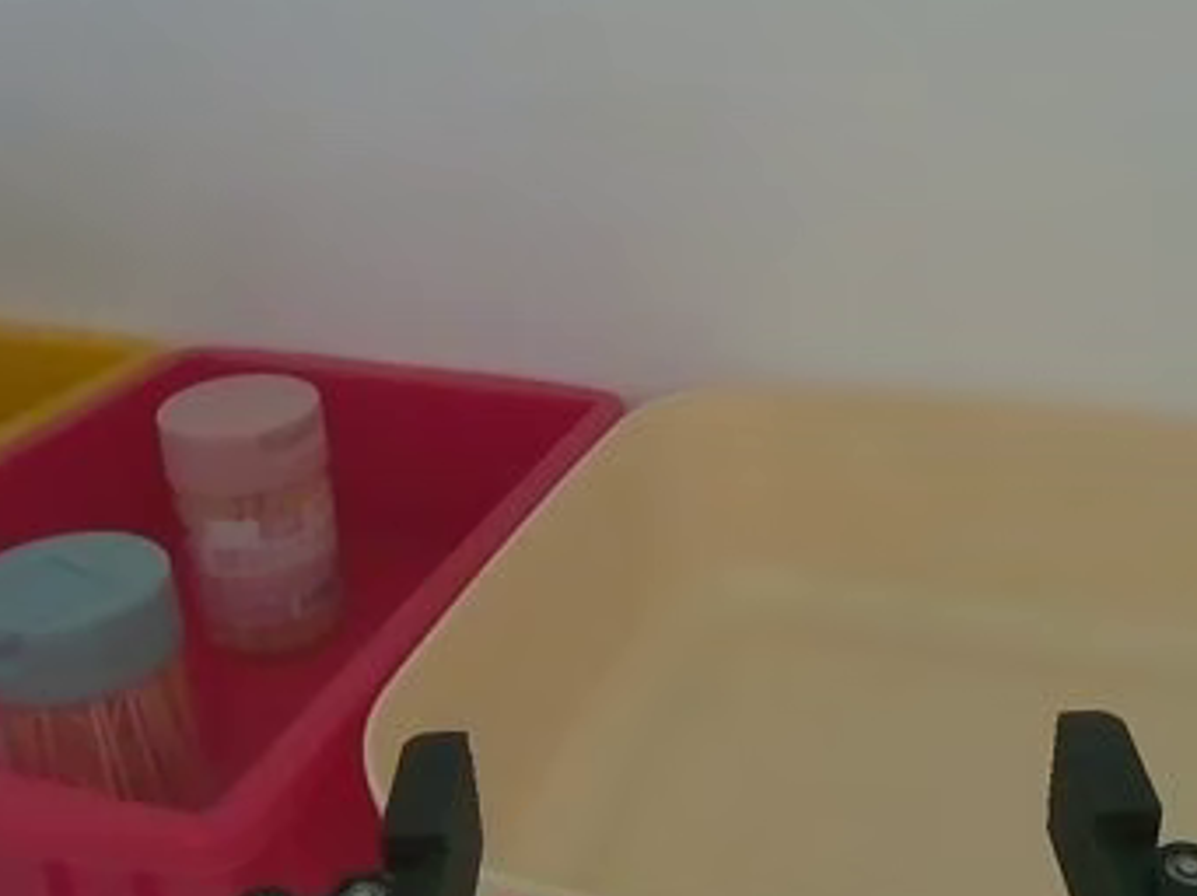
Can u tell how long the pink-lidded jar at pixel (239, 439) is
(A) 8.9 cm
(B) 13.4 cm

A

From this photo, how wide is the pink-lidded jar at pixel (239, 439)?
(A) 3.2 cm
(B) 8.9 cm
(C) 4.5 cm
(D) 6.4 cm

C

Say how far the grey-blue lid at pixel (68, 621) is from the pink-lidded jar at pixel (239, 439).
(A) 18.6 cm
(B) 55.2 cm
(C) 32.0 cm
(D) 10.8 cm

D

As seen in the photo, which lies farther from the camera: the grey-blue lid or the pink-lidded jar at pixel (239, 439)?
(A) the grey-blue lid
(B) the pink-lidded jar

B

